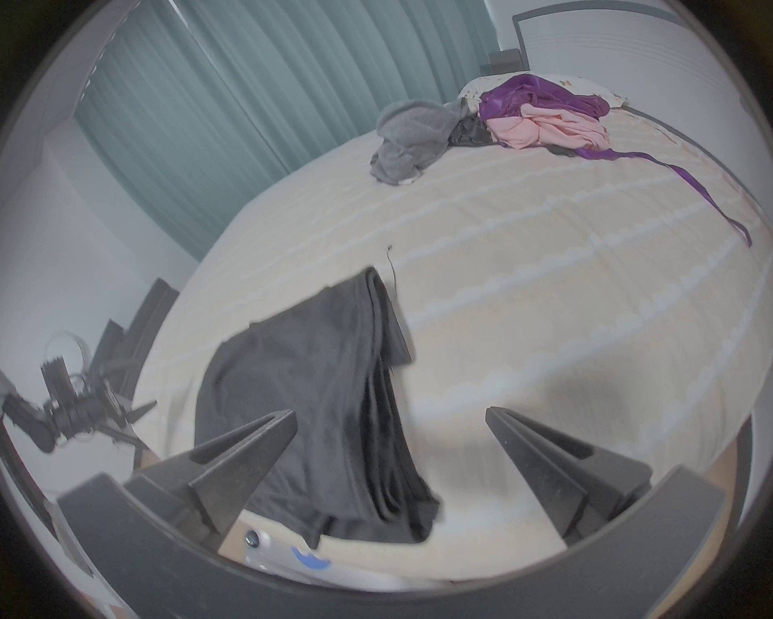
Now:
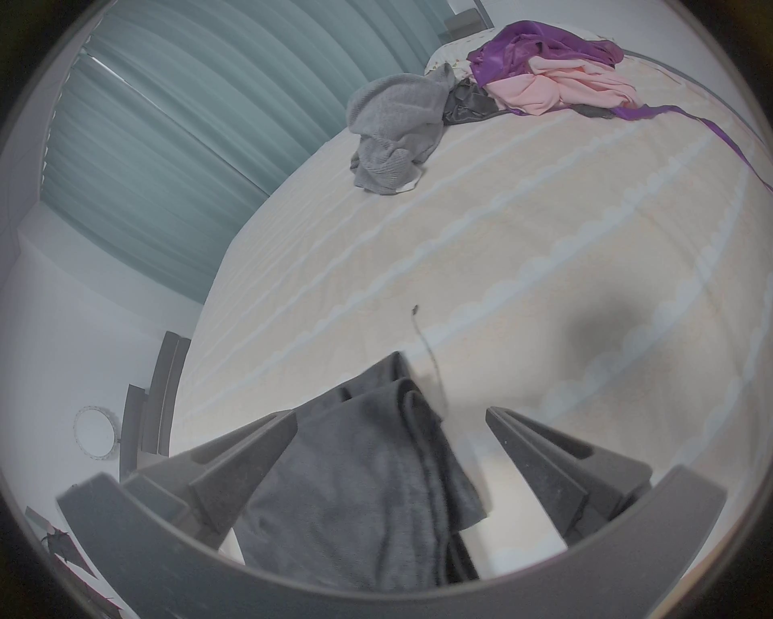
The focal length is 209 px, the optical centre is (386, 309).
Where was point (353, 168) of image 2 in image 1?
[372, 162]
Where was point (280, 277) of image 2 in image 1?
[295, 230]
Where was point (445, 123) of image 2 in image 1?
[449, 144]
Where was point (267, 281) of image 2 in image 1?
[281, 233]
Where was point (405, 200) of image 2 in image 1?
[403, 189]
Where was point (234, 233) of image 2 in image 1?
[247, 199]
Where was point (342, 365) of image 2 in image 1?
[332, 279]
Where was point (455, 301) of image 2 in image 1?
[415, 245]
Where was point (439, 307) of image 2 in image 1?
[404, 247]
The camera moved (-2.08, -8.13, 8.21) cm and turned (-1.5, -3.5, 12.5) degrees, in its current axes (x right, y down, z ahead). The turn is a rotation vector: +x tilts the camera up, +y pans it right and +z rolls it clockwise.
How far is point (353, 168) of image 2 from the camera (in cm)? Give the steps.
In image 1: (372, 162)
Lens distortion: too large to triangulate
Depth ≈ 35.7 cm
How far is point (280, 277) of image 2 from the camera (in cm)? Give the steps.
In image 1: (295, 230)
Lens distortion: too large to triangulate
Depth ≈ 34.2 cm
